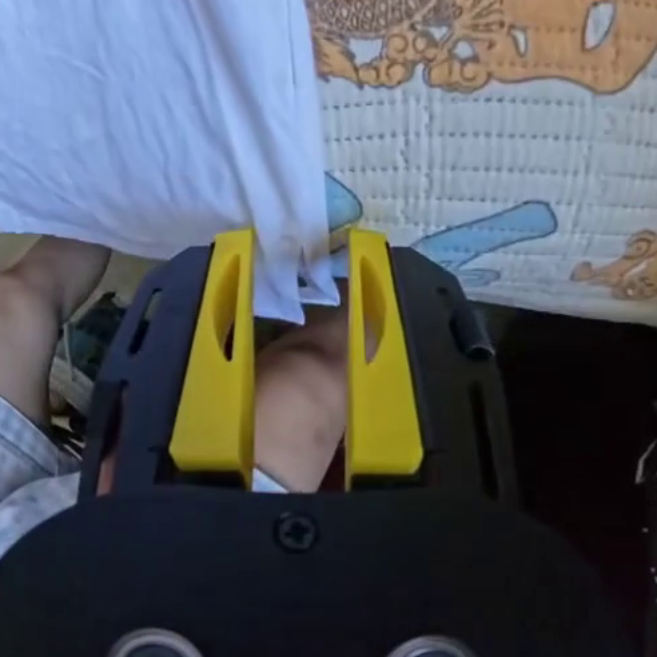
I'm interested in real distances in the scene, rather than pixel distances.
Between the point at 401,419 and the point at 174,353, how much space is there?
0.050 metres

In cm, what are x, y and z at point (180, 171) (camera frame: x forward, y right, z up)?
(15.5, -6.9, 7.1)

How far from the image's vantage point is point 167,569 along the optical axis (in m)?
0.046

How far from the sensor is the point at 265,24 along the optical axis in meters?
0.096

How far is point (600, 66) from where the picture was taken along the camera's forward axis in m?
0.083

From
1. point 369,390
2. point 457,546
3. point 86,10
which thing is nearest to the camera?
point 457,546

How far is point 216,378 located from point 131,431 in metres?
0.020

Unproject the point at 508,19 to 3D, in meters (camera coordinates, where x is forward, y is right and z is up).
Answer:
(0.082, 0.058, 0.091)

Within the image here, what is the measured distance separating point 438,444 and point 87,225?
246 mm

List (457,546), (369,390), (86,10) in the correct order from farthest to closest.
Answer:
1. (86,10)
2. (369,390)
3. (457,546)

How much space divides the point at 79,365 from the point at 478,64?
43.95 inches

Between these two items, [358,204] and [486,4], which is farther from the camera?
[358,204]

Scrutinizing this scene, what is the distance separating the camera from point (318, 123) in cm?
12.3

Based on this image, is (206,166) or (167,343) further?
(206,166)

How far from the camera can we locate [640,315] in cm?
16.0

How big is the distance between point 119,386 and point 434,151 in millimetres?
121

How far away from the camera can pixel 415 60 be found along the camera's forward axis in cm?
9.9

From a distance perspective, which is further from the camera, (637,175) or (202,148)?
(202,148)

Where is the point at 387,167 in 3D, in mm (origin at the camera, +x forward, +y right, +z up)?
(129, 23, 58)

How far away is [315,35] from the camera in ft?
0.329

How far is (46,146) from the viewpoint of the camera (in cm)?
16.5

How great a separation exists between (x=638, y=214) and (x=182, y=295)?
0.165 m

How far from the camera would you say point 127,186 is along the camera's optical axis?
0.174 metres
